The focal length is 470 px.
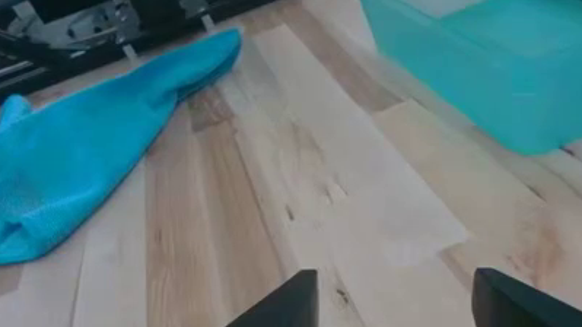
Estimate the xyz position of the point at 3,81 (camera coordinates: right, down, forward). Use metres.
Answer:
(-0.362, -0.102, 0.657)

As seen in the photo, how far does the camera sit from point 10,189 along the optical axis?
37.5cm

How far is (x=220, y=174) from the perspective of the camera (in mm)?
357

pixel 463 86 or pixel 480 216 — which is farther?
pixel 463 86

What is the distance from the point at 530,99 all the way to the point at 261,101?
24.4 centimetres

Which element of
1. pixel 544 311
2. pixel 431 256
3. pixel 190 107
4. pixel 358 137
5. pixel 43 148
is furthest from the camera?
pixel 190 107

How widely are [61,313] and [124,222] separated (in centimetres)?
7.5

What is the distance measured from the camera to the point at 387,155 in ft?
1.019

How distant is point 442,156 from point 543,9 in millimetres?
219

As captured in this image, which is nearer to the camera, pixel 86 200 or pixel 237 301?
pixel 237 301

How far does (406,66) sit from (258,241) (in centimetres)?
20.5

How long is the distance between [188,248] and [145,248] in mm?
34

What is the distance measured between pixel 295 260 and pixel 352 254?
0.108 ft

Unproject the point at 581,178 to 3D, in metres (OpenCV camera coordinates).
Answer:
(0.158, 0.008, 0.239)

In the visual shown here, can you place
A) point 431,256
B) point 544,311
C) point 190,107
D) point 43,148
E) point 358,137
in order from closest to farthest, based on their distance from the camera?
1. point 544,311
2. point 431,256
3. point 358,137
4. point 43,148
5. point 190,107

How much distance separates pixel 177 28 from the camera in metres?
0.659

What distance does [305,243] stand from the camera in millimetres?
270

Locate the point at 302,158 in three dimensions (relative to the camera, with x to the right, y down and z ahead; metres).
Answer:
(0.009, -0.003, 0.340)

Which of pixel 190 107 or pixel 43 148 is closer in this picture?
pixel 43 148

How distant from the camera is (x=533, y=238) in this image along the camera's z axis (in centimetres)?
21.9

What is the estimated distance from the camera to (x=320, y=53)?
1.565 feet

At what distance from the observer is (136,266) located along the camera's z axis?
30.2cm

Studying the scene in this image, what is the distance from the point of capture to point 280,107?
41.2 centimetres
